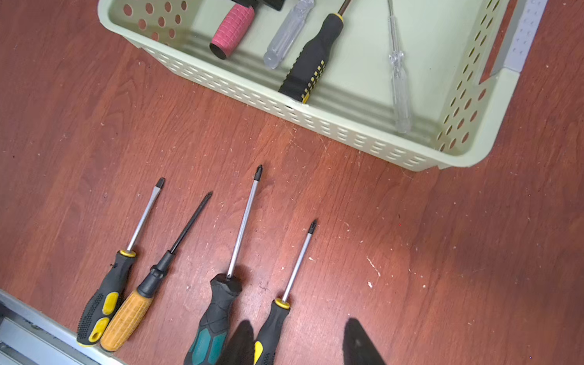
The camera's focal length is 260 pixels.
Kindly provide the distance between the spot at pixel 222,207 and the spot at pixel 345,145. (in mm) 132
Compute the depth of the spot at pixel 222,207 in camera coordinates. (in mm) 261
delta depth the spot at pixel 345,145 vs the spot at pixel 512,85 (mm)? 93
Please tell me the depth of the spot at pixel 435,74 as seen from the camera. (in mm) 241
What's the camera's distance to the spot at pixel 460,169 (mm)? 231
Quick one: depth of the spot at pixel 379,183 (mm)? 240
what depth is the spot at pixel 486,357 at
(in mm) 211
